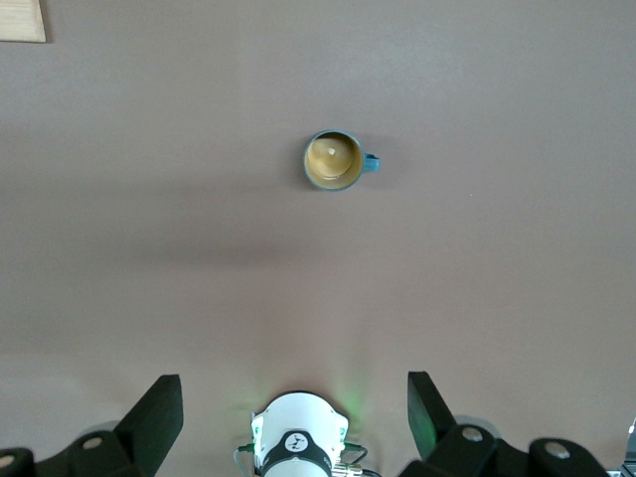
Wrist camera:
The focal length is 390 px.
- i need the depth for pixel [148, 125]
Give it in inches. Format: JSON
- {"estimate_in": 23.2}
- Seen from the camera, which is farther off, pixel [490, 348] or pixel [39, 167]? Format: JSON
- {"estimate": "pixel [490, 348]"}
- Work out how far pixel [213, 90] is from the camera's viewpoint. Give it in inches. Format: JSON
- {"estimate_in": 22.6}
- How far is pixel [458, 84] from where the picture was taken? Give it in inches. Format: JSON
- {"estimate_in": 22.6}
